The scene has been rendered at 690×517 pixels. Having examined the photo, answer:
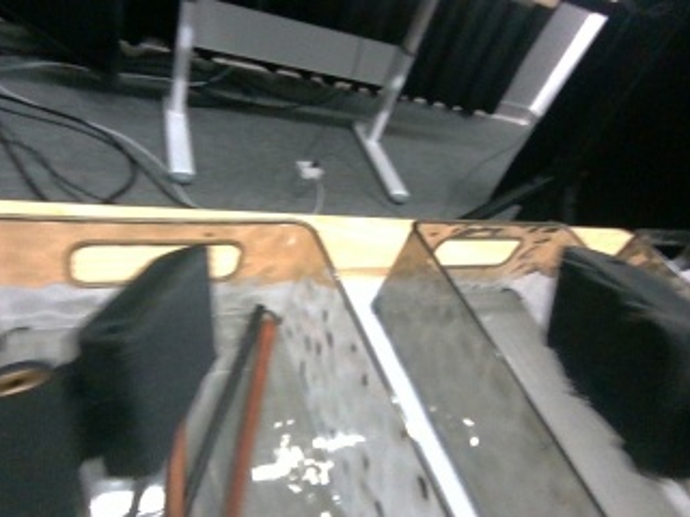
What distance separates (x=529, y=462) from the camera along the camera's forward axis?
0.720 ft

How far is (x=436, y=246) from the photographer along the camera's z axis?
1.047ft

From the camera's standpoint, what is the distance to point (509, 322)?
1.248ft

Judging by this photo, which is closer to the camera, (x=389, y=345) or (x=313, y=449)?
(x=313, y=449)

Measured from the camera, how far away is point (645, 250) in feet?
1.314

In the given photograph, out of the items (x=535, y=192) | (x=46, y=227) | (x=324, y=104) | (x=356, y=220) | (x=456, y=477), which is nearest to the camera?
(x=46, y=227)

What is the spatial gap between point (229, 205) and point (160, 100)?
58.3 cm

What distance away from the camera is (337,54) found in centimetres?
158.8

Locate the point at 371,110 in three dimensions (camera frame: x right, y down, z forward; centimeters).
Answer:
(12.3, -67.8, 215.5)

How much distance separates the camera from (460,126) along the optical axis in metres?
2.414

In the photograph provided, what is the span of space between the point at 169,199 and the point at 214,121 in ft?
1.581

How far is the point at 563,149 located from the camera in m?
1.447

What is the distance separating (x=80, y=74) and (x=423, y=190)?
50.39 inches

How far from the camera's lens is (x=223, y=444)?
0.230 meters

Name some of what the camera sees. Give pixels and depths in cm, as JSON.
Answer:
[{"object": "chopsticks", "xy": [249, 421], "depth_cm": 23.8}]

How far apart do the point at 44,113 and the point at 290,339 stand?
1468 millimetres

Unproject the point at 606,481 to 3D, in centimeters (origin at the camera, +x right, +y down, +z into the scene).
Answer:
(16.8, 14.3, 29.9)

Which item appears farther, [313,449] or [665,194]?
[665,194]
